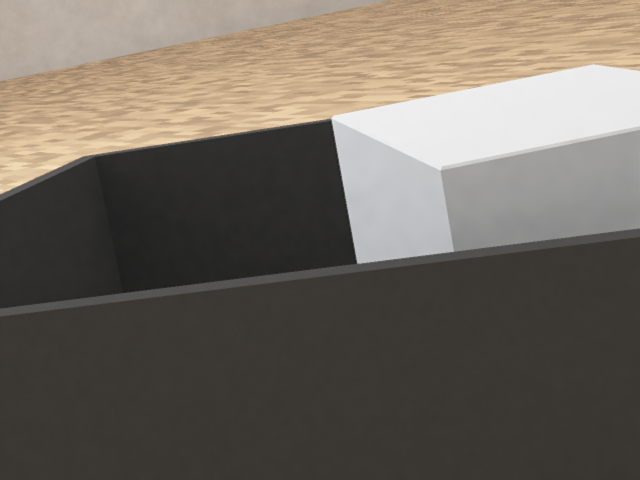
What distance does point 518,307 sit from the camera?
33.2cm

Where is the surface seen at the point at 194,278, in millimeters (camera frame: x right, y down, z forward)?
(-53, 16, 663)

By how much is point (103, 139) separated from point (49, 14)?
1579 millimetres

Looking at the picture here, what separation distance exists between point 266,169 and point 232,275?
1.92 inches

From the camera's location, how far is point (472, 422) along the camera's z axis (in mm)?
340

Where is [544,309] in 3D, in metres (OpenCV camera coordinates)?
(0.048, 0.015, 0.331)

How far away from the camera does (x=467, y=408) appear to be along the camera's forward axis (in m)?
0.340

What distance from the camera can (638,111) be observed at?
414mm

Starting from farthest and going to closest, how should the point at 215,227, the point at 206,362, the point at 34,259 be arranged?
the point at 215,227
the point at 34,259
the point at 206,362

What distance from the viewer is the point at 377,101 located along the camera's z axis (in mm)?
1396

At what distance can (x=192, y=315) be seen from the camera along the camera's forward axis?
350 mm

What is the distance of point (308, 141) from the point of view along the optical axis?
25.13 inches

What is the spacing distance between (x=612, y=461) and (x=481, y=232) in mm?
75

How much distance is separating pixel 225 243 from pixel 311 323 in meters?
0.316

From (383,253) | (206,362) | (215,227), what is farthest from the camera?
(215,227)

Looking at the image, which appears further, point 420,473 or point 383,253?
point 383,253

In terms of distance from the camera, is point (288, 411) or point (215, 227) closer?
point (288, 411)

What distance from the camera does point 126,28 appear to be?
3094mm

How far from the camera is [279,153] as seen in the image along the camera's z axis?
64.2cm

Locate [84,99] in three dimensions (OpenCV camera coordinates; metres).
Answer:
(-0.315, -0.188, 2.086)

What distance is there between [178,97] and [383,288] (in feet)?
4.991
